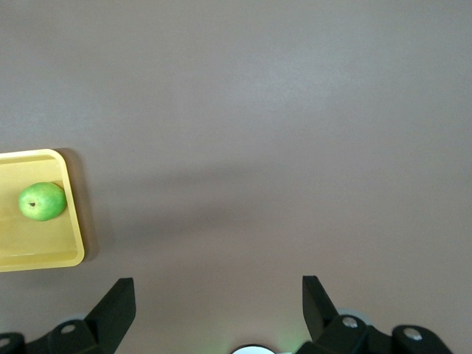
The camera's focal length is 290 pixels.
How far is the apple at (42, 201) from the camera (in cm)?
60.3
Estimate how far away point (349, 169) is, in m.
0.581
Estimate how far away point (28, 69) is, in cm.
57.2
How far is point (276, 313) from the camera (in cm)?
66.0
